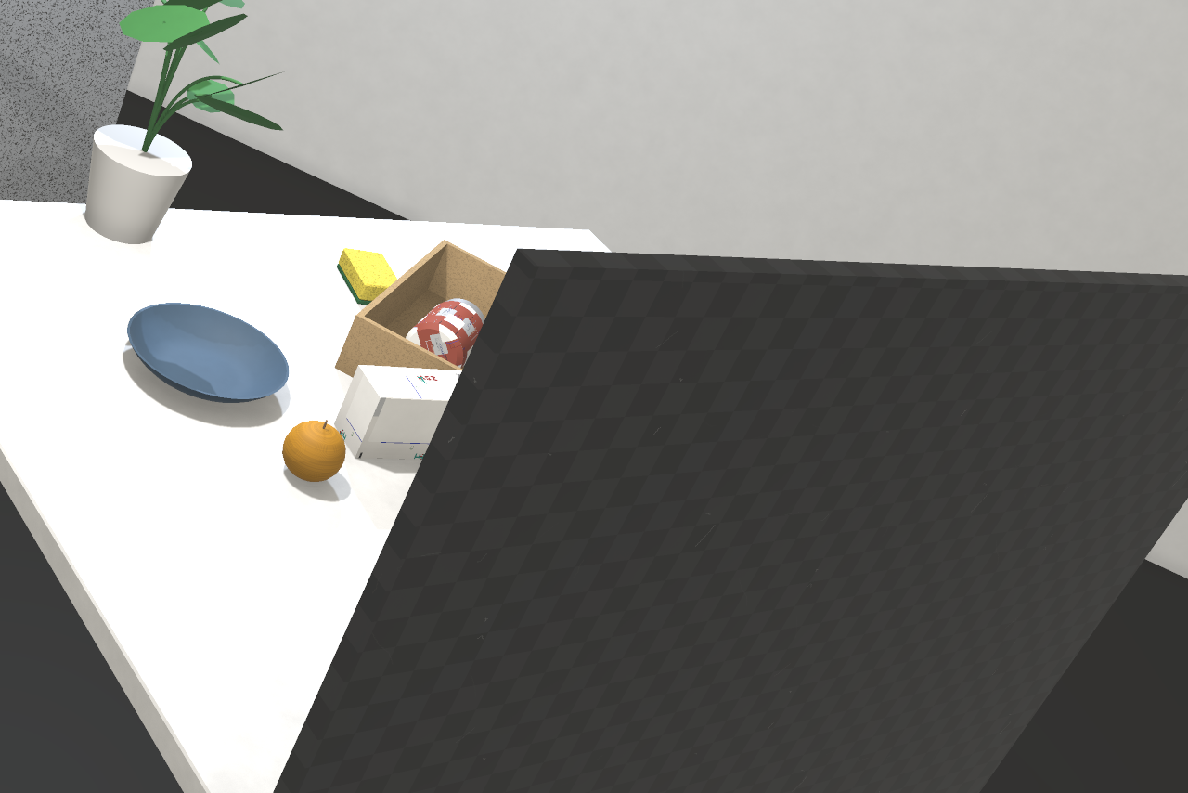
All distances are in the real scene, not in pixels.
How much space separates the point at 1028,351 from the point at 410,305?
93.7 cm

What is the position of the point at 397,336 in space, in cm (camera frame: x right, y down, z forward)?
(-22.6, -6.9, 202.5)

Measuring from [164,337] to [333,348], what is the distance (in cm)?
22.3

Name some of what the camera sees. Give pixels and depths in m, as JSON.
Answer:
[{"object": "sponge", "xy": [365, 274], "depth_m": 2.219}, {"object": "jar", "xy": [449, 331], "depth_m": 2.085}]

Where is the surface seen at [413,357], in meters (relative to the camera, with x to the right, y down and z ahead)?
(-0.208, -0.044, 2.027)

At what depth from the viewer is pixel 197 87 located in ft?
6.836

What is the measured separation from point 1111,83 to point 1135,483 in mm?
2489

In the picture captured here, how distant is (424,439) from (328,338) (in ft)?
0.774

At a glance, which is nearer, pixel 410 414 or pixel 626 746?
pixel 626 746

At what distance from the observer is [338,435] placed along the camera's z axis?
1834mm

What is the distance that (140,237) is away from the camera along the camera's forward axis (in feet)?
6.902

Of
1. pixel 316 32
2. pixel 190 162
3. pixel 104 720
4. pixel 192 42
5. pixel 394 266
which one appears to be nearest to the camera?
pixel 192 42

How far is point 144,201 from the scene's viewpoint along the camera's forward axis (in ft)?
6.768

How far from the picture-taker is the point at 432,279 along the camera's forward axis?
2.311 meters

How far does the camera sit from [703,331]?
1.253 metres

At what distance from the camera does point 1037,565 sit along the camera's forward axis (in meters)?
1.882

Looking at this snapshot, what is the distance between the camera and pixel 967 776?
85.59 inches

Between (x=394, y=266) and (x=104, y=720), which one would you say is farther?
(x=104, y=720)
